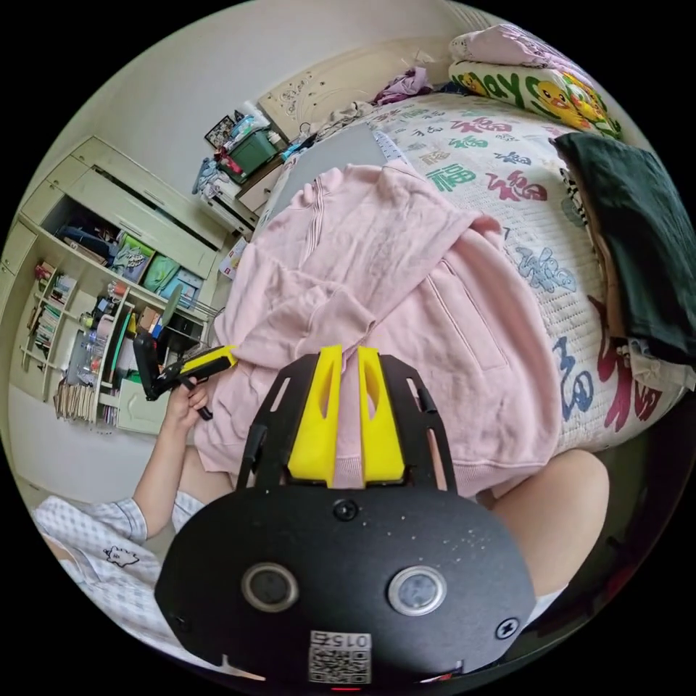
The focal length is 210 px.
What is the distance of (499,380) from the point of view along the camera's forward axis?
166mm

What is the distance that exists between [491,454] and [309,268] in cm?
36.5

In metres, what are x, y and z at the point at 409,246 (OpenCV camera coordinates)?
(0.080, -0.140, 0.243)

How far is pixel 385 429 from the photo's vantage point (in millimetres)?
73

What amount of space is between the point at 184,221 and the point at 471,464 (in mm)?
2733

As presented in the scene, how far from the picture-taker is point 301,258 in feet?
1.209

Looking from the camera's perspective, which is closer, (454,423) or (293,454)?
(293,454)

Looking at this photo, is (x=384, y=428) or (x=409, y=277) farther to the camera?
(x=409, y=277)

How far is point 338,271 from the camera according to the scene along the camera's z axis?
0.982 feet

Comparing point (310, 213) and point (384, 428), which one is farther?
point (310, 213)

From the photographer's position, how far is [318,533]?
0.039m

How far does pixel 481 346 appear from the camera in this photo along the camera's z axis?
0.598ft

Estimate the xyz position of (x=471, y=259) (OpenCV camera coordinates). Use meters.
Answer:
(0.149, -0.113, 0.208)

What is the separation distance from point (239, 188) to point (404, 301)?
2.046m

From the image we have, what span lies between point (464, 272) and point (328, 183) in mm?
439

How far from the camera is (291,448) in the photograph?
0.214ft

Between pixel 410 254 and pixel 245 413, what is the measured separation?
13.26 inches

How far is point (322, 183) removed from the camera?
0.429 m

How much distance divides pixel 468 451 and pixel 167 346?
8.275 ft

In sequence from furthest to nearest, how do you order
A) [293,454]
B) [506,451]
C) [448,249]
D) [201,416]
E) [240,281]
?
[240,281] → [201,416] → [448,249] → [506,451] → [293,454]

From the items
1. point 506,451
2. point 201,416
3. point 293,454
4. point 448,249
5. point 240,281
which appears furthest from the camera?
point 240,281

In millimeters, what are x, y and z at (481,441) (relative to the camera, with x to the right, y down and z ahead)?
(122, 81, 156)

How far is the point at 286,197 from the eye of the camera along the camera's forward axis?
2.076 ft
